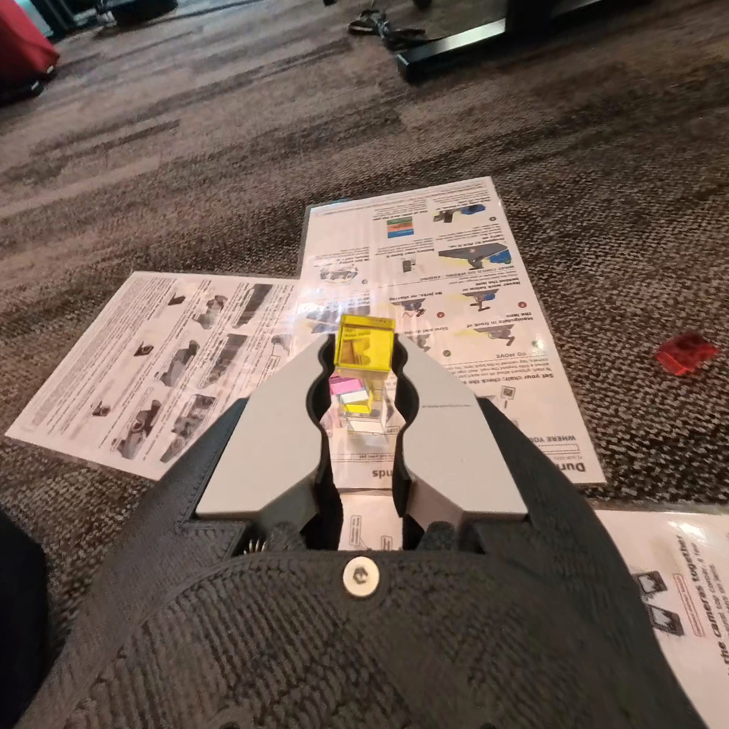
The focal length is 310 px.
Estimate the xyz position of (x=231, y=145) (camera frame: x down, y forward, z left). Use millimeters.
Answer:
(-491, 684, 298)

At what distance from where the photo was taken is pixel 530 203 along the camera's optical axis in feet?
1.360

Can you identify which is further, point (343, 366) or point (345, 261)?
point (345, 261)

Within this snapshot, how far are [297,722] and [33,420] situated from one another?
535 millimetres

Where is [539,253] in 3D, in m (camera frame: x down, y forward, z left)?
(-0.134, 0.369, -0.211)

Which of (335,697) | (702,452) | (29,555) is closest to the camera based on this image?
(335,697)

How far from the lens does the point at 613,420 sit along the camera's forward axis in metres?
0.262

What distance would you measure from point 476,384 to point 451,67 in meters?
0.773

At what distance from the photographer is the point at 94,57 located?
56.98 inches

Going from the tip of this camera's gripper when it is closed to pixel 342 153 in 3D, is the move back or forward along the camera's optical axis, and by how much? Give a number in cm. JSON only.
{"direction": "forward", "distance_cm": 42.3}

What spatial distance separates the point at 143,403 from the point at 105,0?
2.820 meters

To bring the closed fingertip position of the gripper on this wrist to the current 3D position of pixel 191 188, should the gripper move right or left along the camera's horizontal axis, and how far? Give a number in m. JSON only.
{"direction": "left", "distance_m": 0.346}

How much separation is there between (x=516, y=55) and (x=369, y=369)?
888mm

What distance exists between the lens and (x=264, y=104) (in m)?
0.768

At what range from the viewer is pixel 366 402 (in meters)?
0.249

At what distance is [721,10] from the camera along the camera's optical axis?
577 mm

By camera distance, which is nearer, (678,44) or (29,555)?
(29,555)

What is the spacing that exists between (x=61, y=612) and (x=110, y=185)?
81.9 centimetres

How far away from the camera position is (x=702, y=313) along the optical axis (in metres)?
0.294

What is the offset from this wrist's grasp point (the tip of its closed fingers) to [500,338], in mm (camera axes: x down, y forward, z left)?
(-14, 167, -143)

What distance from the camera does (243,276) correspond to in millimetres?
449

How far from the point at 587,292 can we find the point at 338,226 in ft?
1.111

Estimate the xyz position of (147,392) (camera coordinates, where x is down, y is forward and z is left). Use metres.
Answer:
(0.034, 0.372, 0.263)

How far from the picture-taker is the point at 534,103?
0.537 m

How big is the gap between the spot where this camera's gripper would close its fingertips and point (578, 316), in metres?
0.279

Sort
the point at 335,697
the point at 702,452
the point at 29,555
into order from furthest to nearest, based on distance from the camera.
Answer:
the point at 29,555, the point at 702,452, the point at 335,697

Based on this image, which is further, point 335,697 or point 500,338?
point 500,338
